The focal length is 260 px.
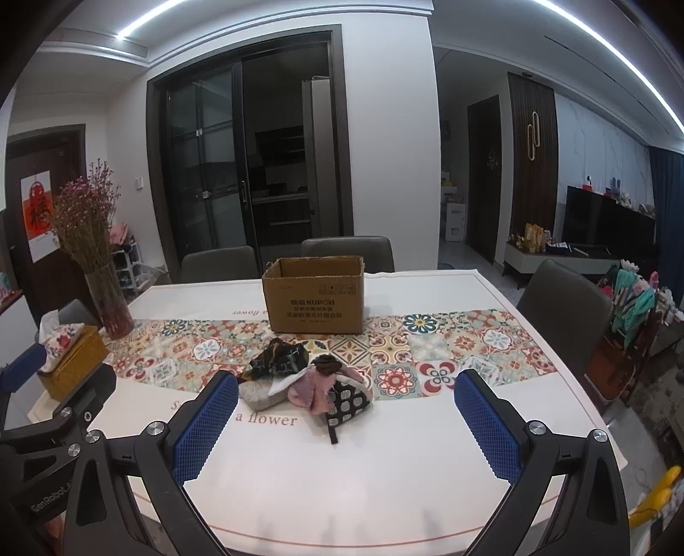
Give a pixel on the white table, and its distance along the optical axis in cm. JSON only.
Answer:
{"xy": [385, 471], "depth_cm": 32.3}

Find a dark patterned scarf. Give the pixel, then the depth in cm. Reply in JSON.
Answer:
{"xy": [277, 359], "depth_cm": 47.8}

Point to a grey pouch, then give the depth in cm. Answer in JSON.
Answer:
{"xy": [257, 392], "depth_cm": 44.4}

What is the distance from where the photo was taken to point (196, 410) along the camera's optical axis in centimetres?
7.7

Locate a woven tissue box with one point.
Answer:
(72,364)

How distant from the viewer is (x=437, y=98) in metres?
1.272

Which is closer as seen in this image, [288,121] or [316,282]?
[316,282]

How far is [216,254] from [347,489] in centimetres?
100.9

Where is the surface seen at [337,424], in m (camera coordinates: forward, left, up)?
(0.405, 0.015, -0.217)

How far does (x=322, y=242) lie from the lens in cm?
103.1

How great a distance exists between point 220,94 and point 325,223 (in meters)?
1.324

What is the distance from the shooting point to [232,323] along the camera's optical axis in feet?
2.315

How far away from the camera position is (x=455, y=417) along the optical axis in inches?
15.52

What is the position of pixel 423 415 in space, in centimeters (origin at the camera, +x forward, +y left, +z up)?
(40.7, -13.2, -20.9)

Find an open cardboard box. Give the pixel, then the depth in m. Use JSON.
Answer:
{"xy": [315, 295], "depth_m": 0.590}

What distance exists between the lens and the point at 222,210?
176.7 centimetres

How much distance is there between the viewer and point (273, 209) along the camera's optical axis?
354.3 cm

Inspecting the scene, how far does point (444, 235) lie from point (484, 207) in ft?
2.735

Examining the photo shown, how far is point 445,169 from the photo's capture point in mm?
3710

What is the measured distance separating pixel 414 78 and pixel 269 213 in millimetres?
2817

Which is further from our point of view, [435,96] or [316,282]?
[435,96]

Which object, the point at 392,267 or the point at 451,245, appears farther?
the point at 451,245
